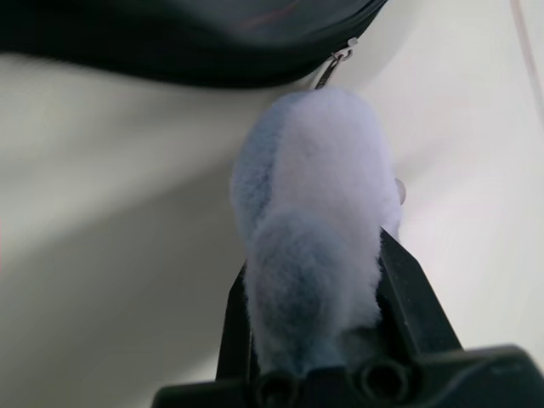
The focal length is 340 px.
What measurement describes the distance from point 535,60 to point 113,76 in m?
0.28

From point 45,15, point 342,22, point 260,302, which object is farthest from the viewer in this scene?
point 342,22

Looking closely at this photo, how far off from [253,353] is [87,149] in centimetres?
7.1

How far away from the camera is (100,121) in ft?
0.31

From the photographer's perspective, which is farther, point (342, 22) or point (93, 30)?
point (342, 22)

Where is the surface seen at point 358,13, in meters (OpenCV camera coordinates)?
(0.034, -0.071, 0.124)

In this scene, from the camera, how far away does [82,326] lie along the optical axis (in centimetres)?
9.6

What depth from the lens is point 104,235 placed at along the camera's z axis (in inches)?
3.86

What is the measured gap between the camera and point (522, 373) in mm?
46

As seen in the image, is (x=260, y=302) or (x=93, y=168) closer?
(x=260, y=302)

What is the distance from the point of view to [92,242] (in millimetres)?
97

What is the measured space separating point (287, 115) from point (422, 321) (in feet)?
0.16

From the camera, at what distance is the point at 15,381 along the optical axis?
3.48 inches

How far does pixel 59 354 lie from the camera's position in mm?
93

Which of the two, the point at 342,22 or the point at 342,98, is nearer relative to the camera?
the point at 342,98

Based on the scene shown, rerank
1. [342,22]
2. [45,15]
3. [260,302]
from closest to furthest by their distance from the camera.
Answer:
[260,302] → [45,15] → [342,22]

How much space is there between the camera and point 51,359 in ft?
0.30

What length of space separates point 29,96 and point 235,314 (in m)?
0.07

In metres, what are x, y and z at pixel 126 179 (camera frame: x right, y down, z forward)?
(-0.042, -0.007, 0.099)

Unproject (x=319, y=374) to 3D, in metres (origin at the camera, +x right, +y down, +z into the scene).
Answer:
(0.008, 0.027, 0.053)

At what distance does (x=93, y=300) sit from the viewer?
9.7 cm

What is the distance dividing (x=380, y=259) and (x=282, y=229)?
24 millimetres
